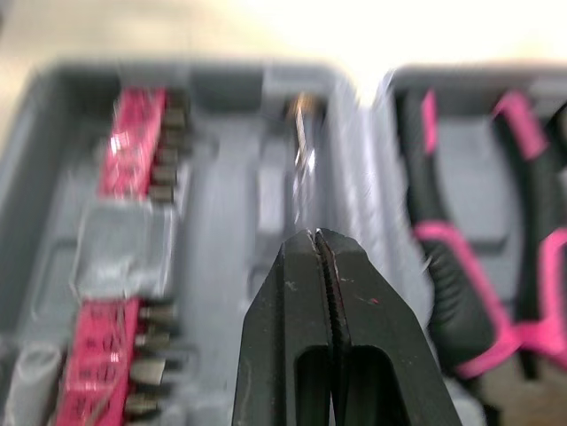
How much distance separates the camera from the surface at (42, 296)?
Roughly 10.7cm.
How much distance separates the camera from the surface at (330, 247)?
Roughly 8.5cm.
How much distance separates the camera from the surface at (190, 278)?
Roughly 10.8cm.
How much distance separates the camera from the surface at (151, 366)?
Roughly 9.4cm.
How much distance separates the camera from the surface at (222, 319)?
Roughly 10.2cm.
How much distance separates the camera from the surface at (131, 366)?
Roughly 9.3cm.
